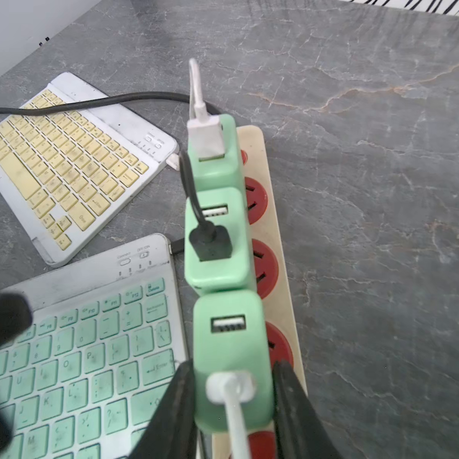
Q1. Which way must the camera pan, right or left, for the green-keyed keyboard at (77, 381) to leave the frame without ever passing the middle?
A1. right

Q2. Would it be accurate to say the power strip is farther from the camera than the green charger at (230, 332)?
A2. yes

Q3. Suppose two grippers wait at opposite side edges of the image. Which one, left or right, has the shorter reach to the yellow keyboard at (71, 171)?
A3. left

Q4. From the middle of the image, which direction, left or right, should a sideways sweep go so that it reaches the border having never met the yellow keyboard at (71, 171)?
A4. right

